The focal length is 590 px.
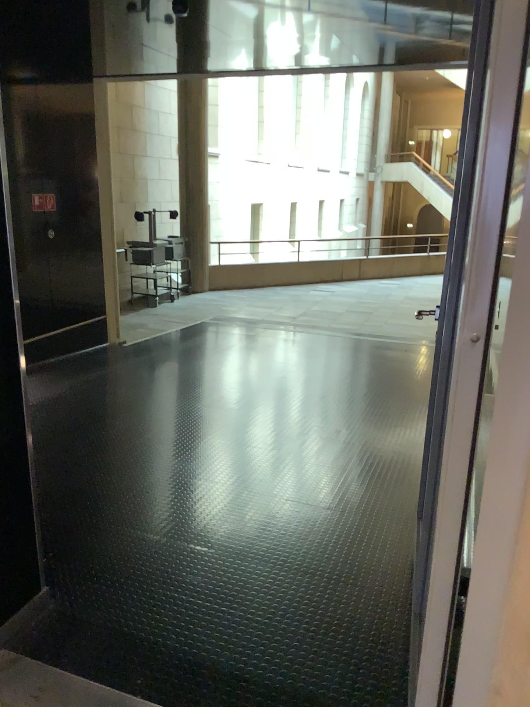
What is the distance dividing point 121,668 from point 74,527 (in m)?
0.92

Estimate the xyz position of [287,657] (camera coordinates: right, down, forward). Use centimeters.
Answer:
(7, 105, 201)

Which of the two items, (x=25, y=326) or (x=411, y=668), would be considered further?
(x=25, y=326)

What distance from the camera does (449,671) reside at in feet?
4.45

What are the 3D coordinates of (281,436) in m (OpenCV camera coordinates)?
(0.11, 0.59, 4.05)

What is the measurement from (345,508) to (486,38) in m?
2.27

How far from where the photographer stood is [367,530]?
2.87 meters

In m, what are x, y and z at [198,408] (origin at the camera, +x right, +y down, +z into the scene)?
(-0.52, 0.44, 4.52)

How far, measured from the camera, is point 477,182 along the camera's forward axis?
4.66 ft

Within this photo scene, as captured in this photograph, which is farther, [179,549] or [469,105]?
[179,549]

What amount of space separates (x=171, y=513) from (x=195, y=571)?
522 mm

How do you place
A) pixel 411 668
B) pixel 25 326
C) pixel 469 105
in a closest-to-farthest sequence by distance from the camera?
pixel 411 668 → pixel 469 105 → pixel 25 326

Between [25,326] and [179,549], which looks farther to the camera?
[179,549]

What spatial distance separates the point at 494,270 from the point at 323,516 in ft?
7.13

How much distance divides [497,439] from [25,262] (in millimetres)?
1549

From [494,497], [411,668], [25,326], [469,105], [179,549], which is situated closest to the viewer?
[494,497]

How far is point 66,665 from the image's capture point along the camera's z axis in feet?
6.38

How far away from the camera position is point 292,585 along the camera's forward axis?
241 cm

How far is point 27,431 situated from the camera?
2018mm

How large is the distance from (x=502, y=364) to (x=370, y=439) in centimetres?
303

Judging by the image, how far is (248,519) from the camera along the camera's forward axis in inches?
116

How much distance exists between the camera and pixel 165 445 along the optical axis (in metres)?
3.84

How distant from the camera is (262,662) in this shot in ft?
6.49
